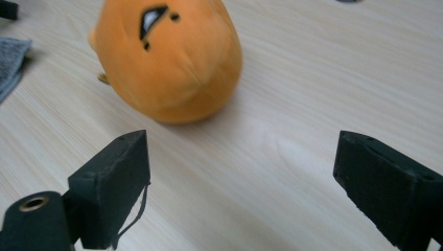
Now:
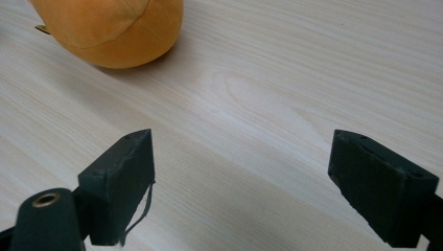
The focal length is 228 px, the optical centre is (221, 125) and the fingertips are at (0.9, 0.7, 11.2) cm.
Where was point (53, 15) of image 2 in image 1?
[120, 74]
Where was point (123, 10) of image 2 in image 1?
[191, 82]
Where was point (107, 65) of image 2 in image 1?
[163, 120]
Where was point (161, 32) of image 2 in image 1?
[220, 95]
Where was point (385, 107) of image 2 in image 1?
out of view
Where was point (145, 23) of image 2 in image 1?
[208, 90]
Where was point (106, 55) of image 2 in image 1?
[164, 114]
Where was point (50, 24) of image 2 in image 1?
[113, 79]
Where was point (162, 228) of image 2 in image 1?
out of view
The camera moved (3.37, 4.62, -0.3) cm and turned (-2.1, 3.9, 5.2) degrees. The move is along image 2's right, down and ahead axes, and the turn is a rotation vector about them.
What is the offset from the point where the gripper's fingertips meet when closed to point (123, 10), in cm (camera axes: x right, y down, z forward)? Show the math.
In image 1: (191, 82)
Lens distortion: small
Without the rotation = (191, 82) rotated by (2.1, -3.9, -5.2) degrees = (171, 76)
Parallax in y = 76 - 10 = 66 px
Pixels from centre = 76 - 125 = -49 px
Depth = (focal length * move down - pixels from centre * move ahead) / parallax = (228 * 4.62 - (-49) * (-0.3)) / 66 = (1053.36 - 14.7) / 66 = 1038.66 / 66 = 15.7 cm
Right of the camera = (x - centre x) * depth / focal length = (123 - 221) * 15.7 / 228 = -6.7 cm
Down from the camera = (y - centre y) * depth / focal length = (10 - 125) * 15.7 / 228 = -7.9 cm
Offset = (right, down, depth) - fingertips = (-6.7, -7.9, 15.7) - (0.9, 0.7, 11.2) = (-7.6, -8.6, 4.5) cm
Would the fingertips close on that exact spot? no
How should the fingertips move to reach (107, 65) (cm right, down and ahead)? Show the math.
In image 1: (163, 120)
Lens distortion: small
Without the rotation = (163, 120) rotated by (2.1, -3.9, -5.2) degrees = (146, 118)
Parallax in y = 118 - 65 = 53 px
Pixels from centre = 118 - 125 = -7 px
Depth = (focal length * move down - pixels from centre * move ahead) / parallax = (228 * 4.62 - (-7) * (-0.3)) / 53 = (1053.36 - 2.1) / 53 = 1051.26 / 53 = 19.8 cm
Right of the camera = (x - centre x) * depth / focal length = (107 - 221) * 19.8 / 228 = -9.9 cm
Down from the camera = (y - centre y) * depth / focal length = (65 - 125) * 19.8 / 228 = -5.2 cm
Offset = (right, down, depth) - fingertips = (-9.9, -5.2, 19.8) - (0.9, 0.7, 11.2) = (-10.8, -5.9, 8.6) cm
Would the fingertips close on that exact spot? no
